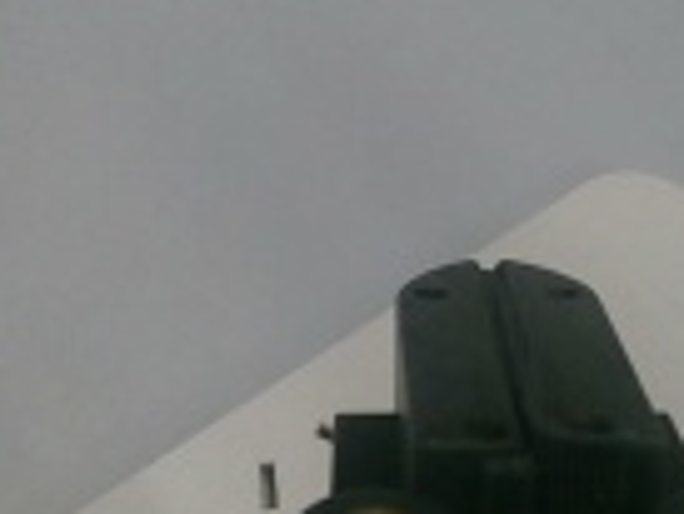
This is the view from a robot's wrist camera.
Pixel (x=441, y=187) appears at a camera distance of 239 millimeters.
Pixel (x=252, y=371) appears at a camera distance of 217 millimeters.
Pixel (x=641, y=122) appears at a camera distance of 248 millimeters.
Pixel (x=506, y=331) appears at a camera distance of 93 millimeters.
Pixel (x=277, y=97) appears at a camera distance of 248 millimeters.
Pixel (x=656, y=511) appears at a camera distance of 72 millimeters.
